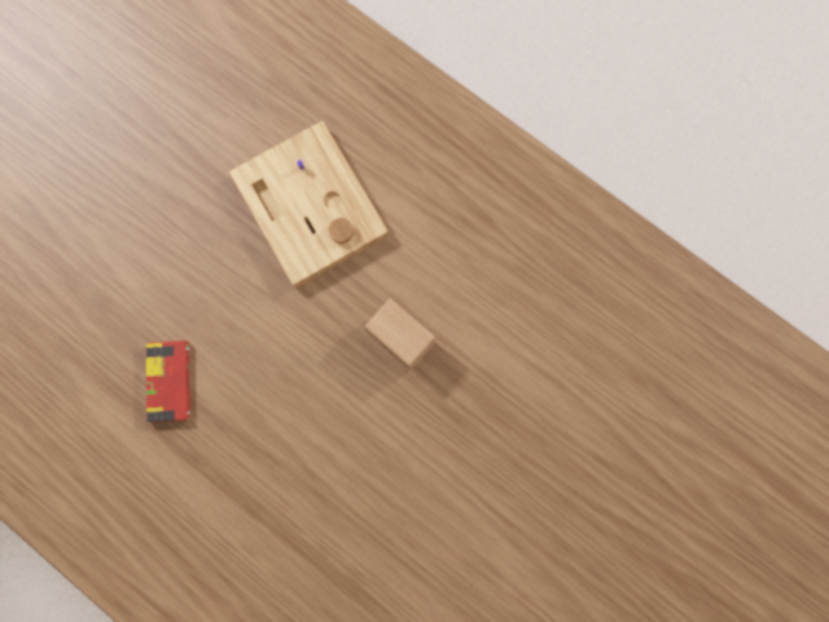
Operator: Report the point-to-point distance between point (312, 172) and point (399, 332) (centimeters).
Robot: 15.9 cm
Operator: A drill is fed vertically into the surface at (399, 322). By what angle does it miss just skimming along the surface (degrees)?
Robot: 90 degrees
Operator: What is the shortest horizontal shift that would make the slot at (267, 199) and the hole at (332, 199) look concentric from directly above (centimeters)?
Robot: 5.5 cm
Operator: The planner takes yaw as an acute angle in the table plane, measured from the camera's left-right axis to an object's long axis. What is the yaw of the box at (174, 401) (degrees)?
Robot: 86 degrees
